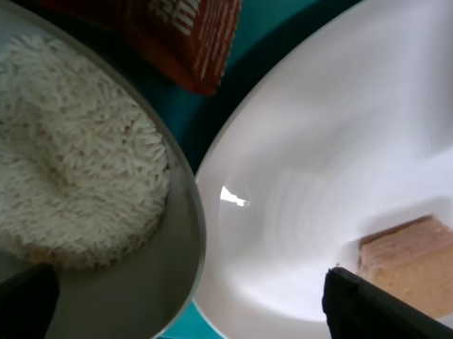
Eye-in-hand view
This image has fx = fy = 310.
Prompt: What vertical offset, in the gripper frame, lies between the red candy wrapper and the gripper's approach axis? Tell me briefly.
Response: Estimate: 7 cm up.

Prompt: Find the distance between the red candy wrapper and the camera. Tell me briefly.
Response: I'd say 8 cm.

